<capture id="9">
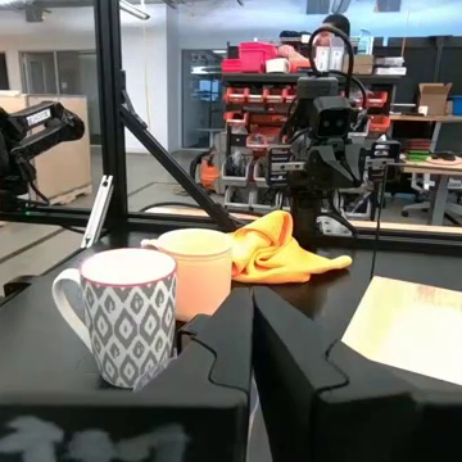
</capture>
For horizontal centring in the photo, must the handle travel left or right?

Right.

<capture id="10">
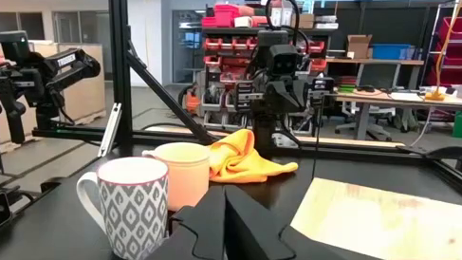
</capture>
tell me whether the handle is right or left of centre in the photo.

Left.

